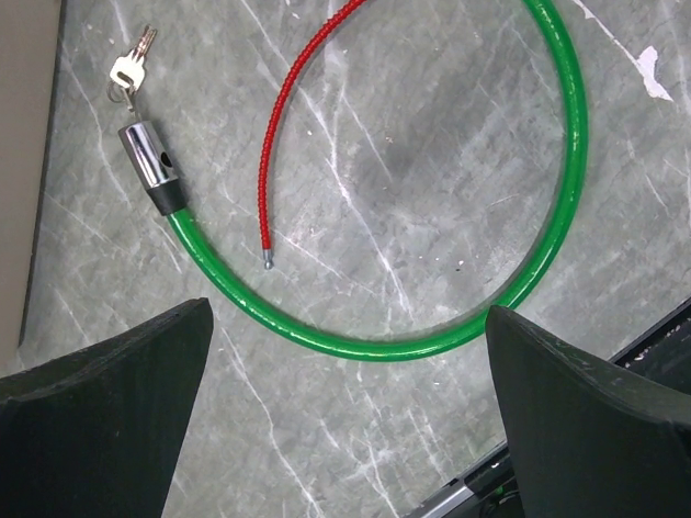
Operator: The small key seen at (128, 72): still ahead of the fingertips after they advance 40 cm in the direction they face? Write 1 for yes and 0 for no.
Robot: 0
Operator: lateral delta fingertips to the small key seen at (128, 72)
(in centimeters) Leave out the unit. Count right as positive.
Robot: -14.7
